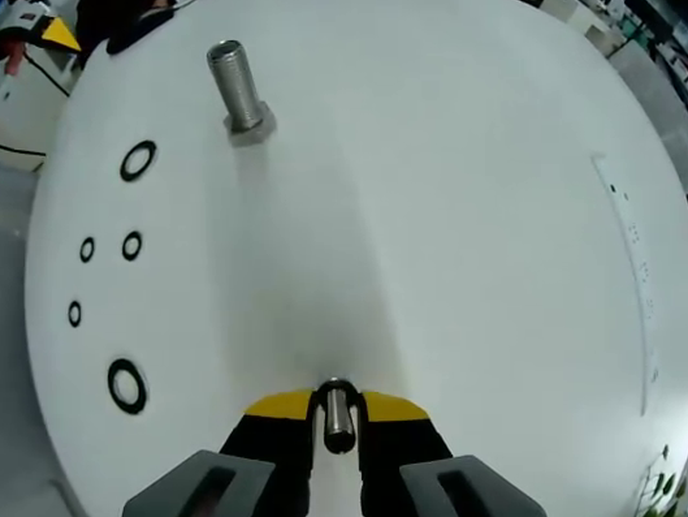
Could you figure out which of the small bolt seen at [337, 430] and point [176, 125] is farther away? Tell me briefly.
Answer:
That would be point [176, 125].
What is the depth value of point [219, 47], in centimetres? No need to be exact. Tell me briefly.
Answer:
10 centimeters, roughly.
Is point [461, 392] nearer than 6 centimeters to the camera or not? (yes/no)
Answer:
No
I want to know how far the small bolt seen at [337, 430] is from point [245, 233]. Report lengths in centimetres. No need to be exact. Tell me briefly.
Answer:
Around 11 centimeters.
